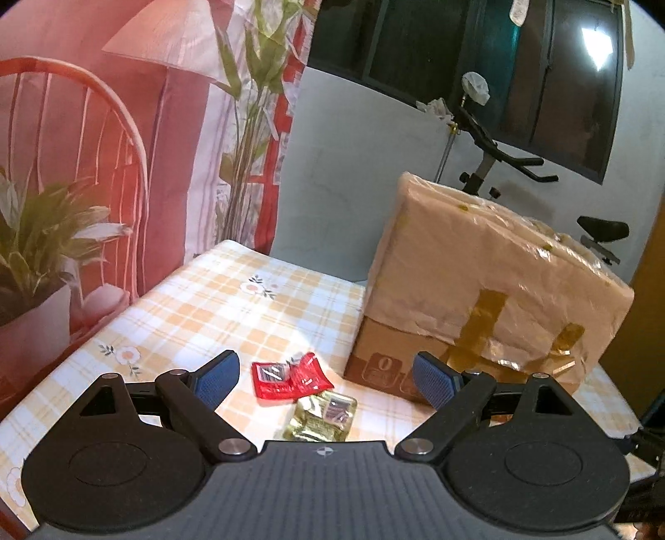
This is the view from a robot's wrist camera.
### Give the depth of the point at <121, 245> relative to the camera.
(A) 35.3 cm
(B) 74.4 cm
(A)

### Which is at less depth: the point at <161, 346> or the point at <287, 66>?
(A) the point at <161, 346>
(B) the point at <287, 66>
(A)

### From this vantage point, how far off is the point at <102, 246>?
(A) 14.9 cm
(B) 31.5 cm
(B)

